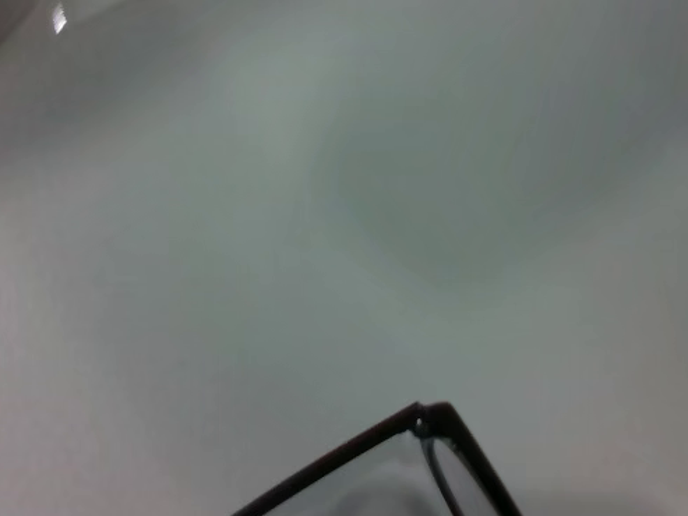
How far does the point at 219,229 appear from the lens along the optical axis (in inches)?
8.33

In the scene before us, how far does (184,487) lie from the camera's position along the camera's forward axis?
0.667 ft

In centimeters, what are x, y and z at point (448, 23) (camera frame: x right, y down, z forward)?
(2.9, -6.5, 23.3)

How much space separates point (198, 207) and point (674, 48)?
0.492 ft

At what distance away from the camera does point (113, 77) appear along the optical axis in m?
0.21

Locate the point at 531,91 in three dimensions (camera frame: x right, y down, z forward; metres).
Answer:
(0.053, -0.047, 0.238)

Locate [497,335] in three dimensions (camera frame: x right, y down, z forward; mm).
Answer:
(41, 21, 228)

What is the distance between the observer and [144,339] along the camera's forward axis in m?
0.20

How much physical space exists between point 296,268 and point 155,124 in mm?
50

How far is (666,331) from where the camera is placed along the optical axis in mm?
242

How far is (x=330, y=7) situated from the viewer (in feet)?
0.74

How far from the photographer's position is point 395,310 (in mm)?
221

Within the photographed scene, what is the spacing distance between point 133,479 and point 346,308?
2.57 inches

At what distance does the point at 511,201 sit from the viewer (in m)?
0.23

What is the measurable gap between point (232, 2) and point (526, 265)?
0.10m

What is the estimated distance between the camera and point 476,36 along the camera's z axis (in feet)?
0.77

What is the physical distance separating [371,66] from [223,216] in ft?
0.19

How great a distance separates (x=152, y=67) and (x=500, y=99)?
0.309 ft
